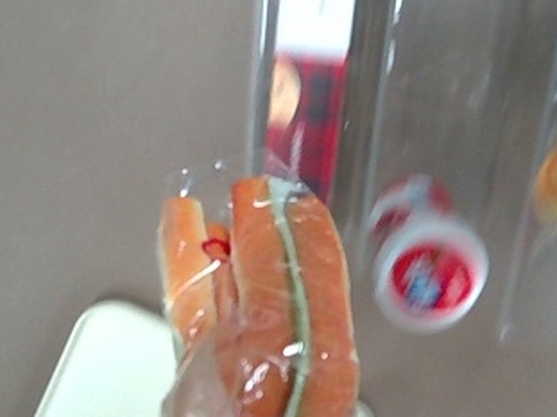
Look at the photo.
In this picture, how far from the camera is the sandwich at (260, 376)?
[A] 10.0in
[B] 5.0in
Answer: B
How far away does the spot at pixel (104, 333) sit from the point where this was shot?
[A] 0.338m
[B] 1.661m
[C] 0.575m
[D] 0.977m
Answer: C
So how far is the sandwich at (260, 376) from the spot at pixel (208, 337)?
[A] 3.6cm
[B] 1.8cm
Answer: B
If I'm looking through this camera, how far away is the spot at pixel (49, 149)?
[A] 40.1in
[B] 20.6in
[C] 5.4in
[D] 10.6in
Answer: B
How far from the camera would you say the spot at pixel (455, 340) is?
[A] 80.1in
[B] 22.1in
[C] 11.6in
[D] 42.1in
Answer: B
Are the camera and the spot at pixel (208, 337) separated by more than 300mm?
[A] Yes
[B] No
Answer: B
